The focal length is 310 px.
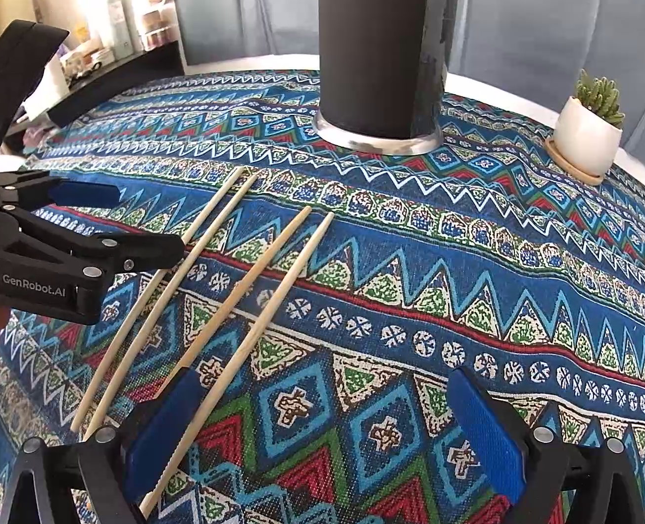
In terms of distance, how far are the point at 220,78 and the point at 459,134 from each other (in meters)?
0.361

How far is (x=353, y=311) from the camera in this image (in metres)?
0.134

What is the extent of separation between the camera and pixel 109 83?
410mm

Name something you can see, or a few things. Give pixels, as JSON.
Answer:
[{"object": "white pot", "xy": [588, 130]}]

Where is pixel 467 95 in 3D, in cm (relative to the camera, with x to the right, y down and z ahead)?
(24.0, -28.3, 41.2)

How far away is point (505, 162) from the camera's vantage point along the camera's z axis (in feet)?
0.712

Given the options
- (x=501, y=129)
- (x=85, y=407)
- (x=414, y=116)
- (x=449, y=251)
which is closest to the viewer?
(x=85, y=407)

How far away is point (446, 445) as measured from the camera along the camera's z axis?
0.094 metres

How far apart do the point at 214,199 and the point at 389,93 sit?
143 millimetres

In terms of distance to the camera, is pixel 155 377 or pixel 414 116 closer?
pixel 155 377

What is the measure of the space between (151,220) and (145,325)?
0.083 metres

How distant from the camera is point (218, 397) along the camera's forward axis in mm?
108

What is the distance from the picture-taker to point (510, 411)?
0.239 feet

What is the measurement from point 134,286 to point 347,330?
0.117 metres

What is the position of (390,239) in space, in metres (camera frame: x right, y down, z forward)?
(0.037, -0.013, 0.163)

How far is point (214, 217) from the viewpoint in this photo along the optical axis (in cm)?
17.8

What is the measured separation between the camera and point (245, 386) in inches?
4.40

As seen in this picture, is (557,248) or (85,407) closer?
(85,407)
